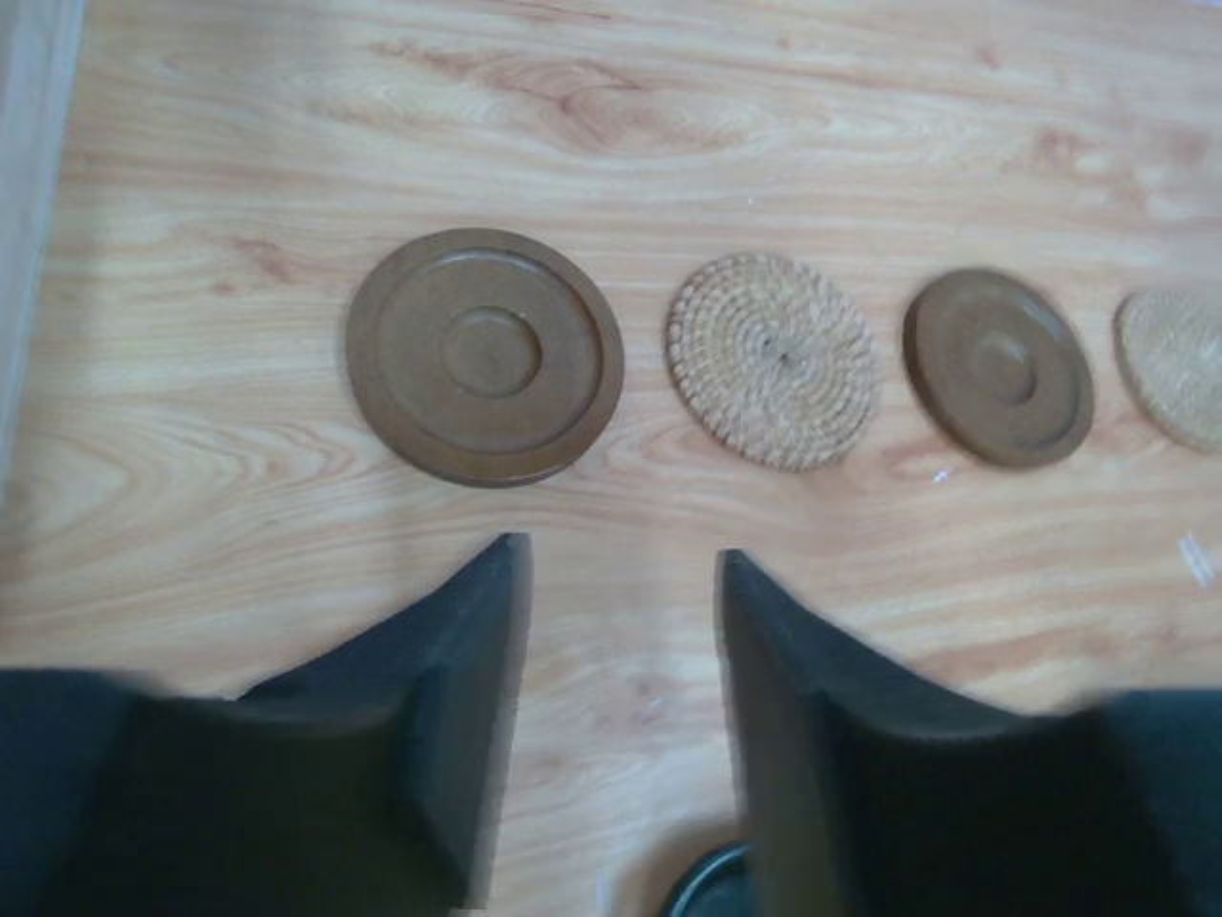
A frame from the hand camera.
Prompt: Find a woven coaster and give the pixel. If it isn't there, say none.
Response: x=772, y=360

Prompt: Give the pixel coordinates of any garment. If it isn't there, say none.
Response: none

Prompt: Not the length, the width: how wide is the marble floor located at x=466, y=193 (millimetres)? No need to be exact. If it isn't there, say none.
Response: none

